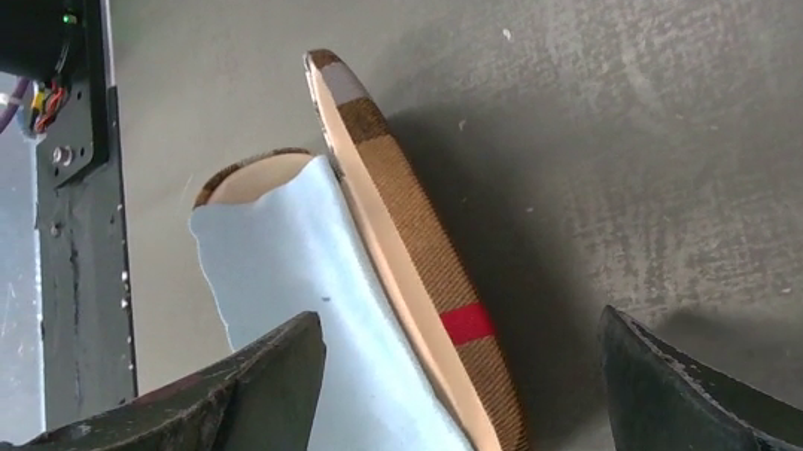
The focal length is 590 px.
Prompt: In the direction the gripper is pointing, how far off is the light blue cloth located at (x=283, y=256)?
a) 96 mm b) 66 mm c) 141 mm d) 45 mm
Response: b

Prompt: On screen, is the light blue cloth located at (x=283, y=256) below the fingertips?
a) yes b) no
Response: b

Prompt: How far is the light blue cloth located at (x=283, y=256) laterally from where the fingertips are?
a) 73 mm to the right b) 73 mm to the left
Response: b

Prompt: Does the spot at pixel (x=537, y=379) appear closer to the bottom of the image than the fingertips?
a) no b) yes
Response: b

